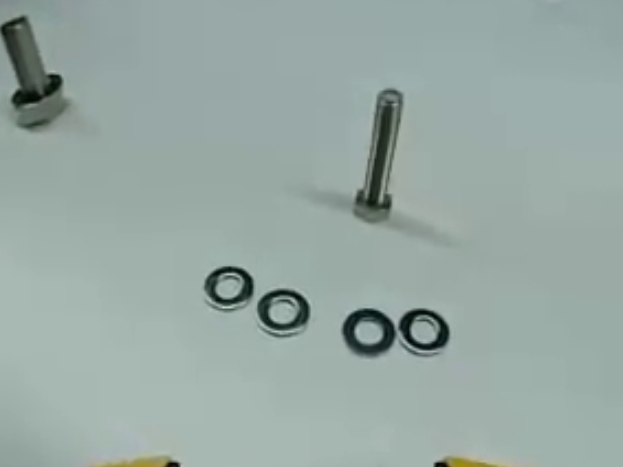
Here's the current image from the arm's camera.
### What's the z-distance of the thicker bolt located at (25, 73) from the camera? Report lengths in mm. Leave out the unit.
230

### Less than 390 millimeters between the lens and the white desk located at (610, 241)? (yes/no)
Yes.

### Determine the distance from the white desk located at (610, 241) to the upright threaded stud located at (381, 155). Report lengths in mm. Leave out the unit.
131

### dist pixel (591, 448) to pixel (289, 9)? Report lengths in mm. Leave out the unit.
361

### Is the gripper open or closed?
Open

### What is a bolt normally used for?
It is used to fasten parts together.

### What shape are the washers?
Flat round rings

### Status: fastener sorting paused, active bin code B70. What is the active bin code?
The active bin code is B70.

